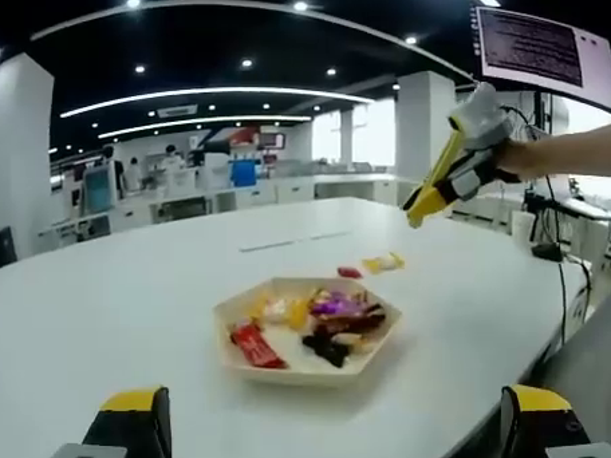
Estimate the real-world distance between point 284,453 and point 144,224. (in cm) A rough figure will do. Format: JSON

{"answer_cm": 236}

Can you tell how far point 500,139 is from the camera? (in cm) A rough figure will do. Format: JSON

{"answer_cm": 27}

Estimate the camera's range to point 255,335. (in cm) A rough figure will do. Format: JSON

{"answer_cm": 28}

